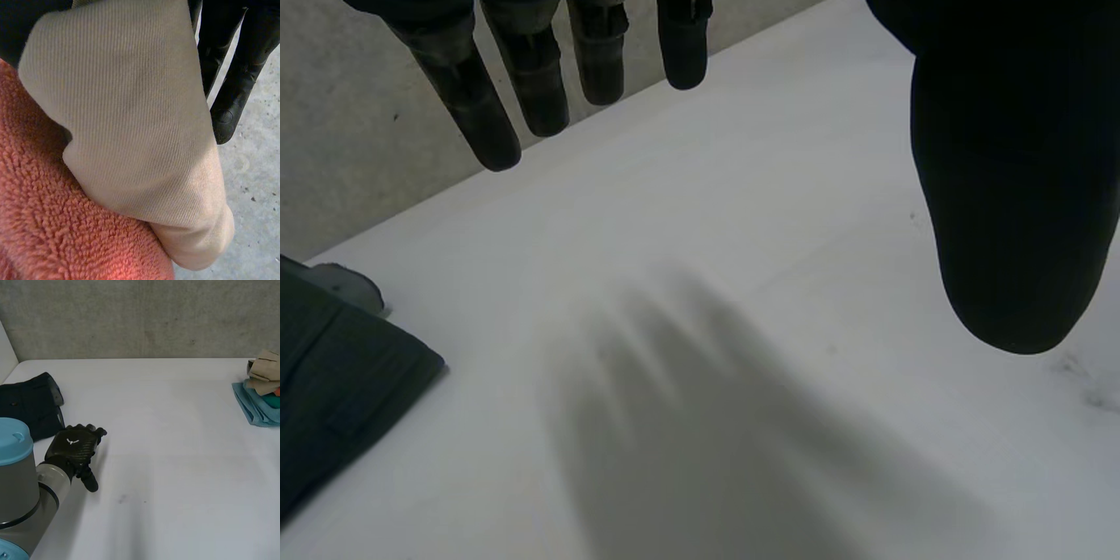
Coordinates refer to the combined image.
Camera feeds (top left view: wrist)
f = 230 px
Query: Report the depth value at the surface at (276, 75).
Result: ~45.2 cm
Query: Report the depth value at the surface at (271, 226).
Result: ~44.0 cm
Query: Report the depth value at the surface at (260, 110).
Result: ~45.7 cm
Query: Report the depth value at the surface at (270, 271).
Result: ~43.7 cm
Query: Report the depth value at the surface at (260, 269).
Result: ~44.2 cm
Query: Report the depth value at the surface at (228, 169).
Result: ~46.9 cm
